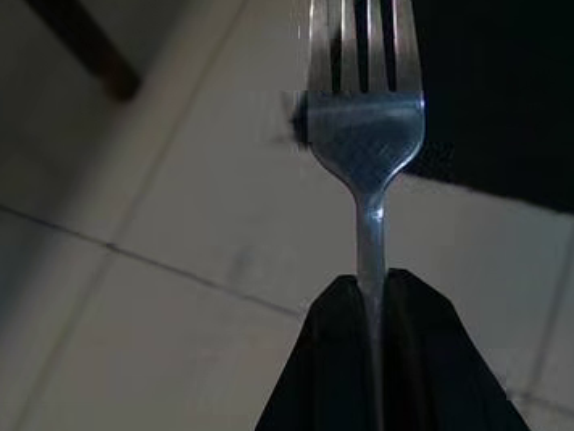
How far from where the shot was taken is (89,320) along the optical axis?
0.833 m

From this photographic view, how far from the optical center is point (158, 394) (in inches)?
30.20

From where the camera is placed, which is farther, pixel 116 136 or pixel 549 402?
pixel 116 136

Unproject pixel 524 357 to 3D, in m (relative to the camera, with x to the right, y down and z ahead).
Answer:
(0.239, 0.143, 0.654)

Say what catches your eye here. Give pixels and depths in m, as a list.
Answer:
- silver fork (365, 121): 0.125 m

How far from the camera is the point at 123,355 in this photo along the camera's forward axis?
801 mm

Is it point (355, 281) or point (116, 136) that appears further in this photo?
point (116, 136)

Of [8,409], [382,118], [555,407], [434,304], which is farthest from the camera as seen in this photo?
[8,409]

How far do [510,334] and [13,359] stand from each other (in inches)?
23.91

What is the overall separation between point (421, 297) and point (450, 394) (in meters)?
0.022

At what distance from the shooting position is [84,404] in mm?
791

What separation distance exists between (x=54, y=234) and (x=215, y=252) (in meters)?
0.242

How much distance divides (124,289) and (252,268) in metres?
0.171

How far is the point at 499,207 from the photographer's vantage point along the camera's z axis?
28.81 inches

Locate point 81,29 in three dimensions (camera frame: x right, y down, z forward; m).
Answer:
(-0.272, -0.245, 0.875)

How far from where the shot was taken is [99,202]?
900mm

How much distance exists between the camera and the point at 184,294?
2.652 ft

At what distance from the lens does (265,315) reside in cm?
76.5
